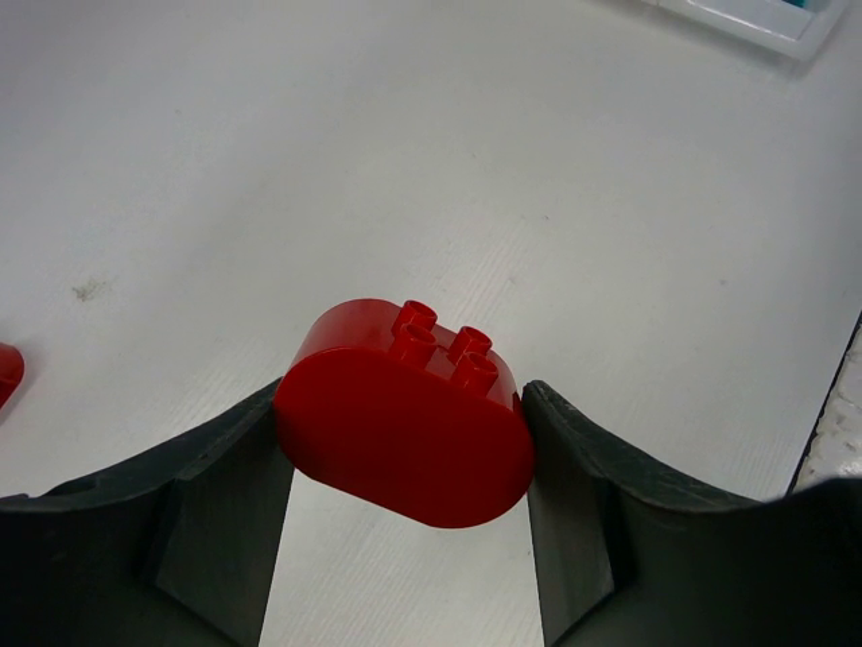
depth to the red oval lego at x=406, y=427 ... 11.7cm
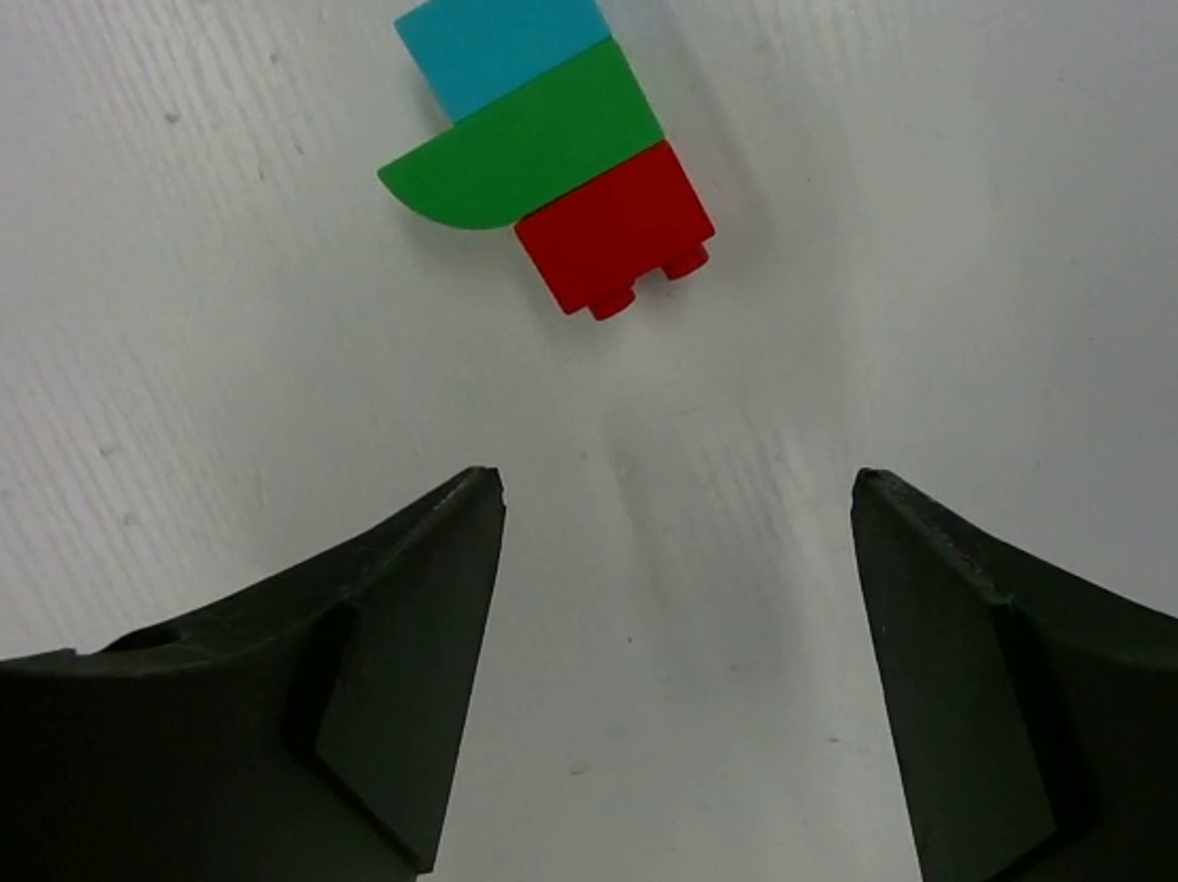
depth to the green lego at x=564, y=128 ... 14.3cm
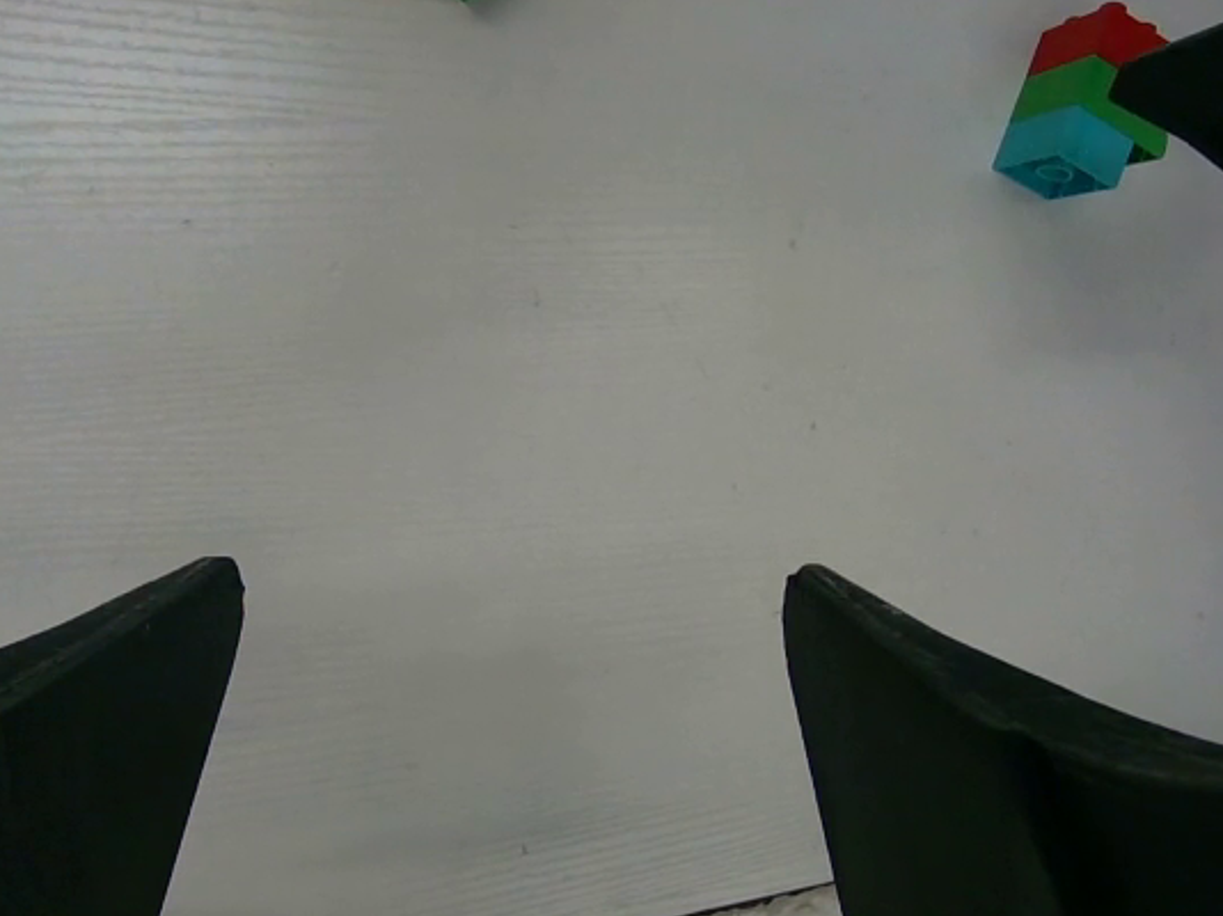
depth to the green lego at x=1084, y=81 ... 31.8cm
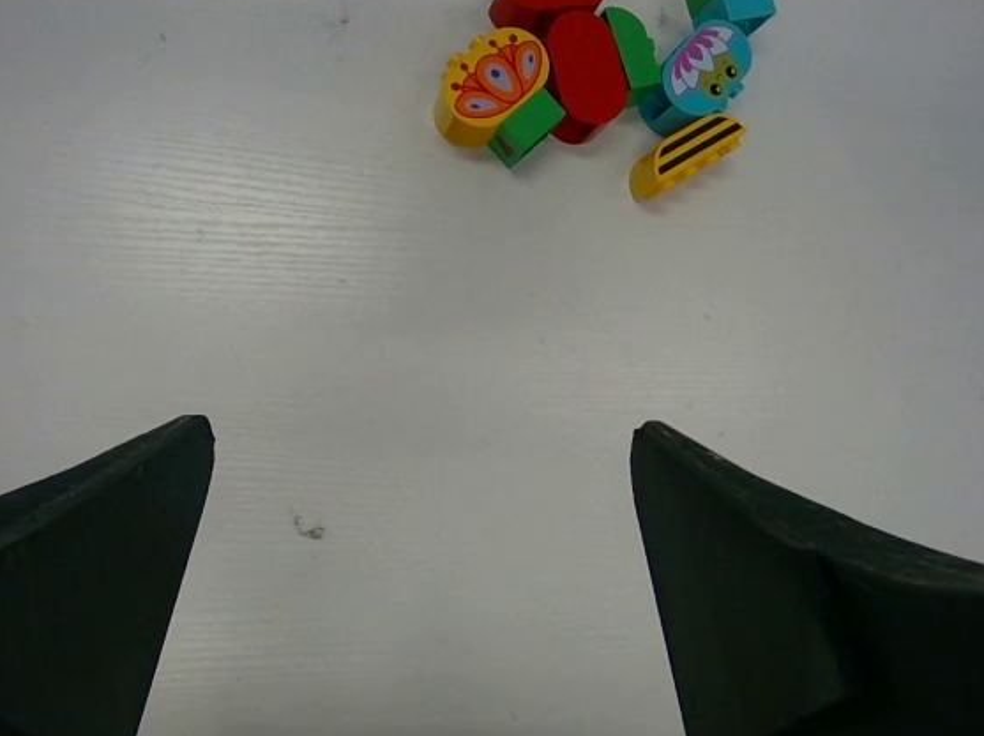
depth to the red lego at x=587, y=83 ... 36.1cm
